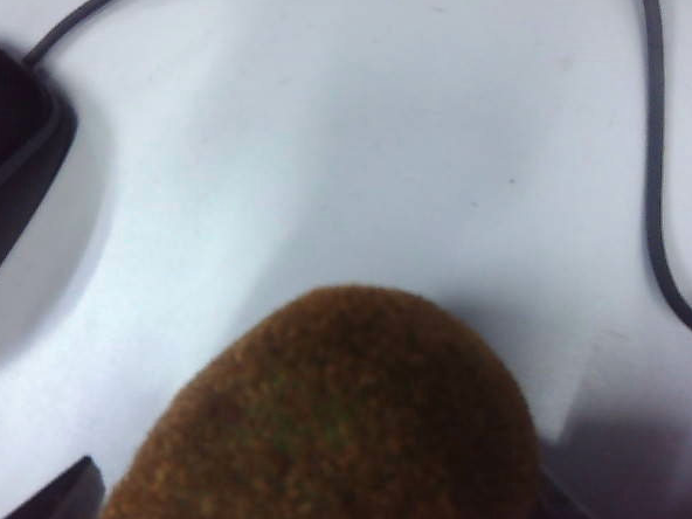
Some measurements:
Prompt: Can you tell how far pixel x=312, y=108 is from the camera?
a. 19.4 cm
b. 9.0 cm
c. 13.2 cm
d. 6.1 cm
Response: c. 13.2 cm

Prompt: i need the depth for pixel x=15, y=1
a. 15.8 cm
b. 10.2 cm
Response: a. 15.8 cm

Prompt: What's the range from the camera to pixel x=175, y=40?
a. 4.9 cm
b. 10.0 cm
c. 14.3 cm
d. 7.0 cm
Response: c. 14.3 cm

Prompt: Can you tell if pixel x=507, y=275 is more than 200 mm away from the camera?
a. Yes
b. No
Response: b. No

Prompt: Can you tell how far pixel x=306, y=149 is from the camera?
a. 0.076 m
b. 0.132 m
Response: b. 0.132 m

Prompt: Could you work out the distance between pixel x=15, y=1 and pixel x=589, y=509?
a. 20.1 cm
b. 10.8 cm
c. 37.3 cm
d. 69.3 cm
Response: a. 20.1 cm

